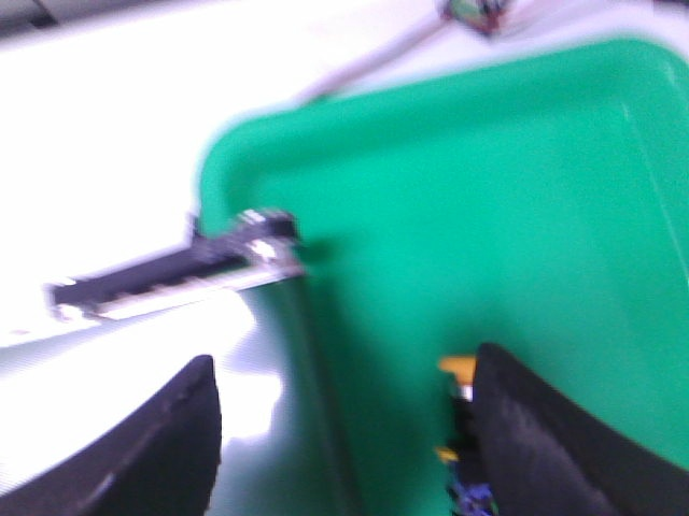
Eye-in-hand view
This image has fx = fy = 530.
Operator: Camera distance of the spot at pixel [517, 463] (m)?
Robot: 0.092 metres
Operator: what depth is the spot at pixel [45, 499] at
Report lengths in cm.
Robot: 6.5 centimetres
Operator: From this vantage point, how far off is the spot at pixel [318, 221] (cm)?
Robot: 28.2 centimetres
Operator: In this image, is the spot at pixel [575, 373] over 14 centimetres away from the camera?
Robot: yes
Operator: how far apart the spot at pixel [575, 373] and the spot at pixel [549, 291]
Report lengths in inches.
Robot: 1.6 inches
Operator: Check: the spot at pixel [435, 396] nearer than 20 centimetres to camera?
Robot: no
